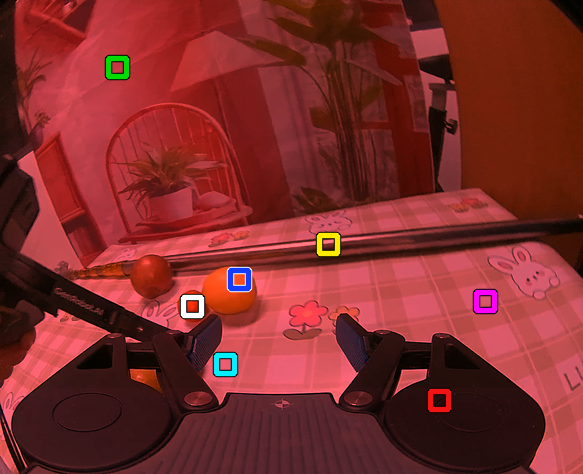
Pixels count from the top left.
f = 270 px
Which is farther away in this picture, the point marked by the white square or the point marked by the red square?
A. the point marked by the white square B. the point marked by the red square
A.
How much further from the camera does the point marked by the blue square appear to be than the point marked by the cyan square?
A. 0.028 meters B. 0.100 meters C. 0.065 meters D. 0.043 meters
D.
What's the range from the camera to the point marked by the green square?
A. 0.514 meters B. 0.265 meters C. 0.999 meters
A.
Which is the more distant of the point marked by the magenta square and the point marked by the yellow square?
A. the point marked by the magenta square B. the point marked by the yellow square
B.
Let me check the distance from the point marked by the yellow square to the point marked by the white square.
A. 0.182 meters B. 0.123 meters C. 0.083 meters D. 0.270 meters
A.
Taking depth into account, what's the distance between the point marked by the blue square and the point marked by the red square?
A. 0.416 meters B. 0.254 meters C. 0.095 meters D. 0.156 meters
B.
